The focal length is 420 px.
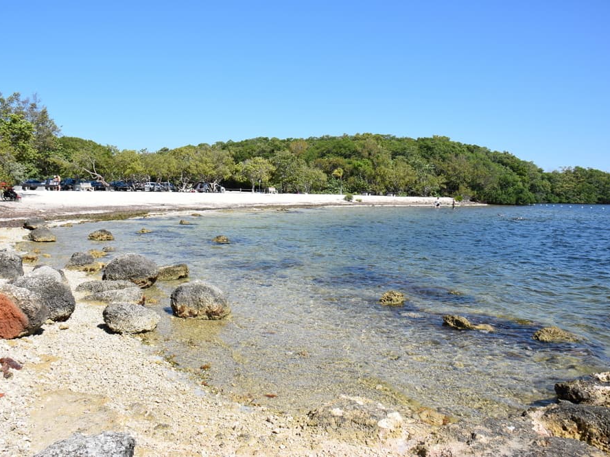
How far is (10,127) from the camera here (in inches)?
1625

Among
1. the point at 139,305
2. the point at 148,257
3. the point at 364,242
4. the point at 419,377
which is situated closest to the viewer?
the point at 419,377

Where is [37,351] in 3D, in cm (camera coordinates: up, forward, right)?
(-228, 756, -494)

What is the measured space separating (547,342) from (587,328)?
2295mm

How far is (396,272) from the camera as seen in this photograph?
1882 cm

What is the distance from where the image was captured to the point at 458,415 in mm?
6639

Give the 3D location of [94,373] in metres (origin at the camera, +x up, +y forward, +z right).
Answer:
(-2.48, 7.06, -3.61)

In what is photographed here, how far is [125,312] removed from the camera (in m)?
9.40

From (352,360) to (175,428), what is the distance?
421 centimetres

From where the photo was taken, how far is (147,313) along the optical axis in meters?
9.81

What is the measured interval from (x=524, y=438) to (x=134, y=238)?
2499 centimetres

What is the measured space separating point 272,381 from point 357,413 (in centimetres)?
194

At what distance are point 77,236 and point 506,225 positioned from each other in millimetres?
47910

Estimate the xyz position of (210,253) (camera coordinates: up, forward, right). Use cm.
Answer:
(-134, 2184, -495)

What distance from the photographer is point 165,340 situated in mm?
9227

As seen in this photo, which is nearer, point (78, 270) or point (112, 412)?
point (112, 412)

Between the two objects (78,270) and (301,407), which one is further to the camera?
(78,270)

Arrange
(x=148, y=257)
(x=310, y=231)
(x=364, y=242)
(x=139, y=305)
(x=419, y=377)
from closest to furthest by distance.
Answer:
(x=419, y=377) < (x=139, y=305) < (x=148, y=257) < (x=364, y=242) < (x=310, y=231)

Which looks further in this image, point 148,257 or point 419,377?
point 148,257

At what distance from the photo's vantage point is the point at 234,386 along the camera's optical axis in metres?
7.24

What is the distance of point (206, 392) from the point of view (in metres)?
6.92

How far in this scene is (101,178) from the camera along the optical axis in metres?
72.5

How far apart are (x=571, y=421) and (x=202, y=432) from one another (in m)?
5.04
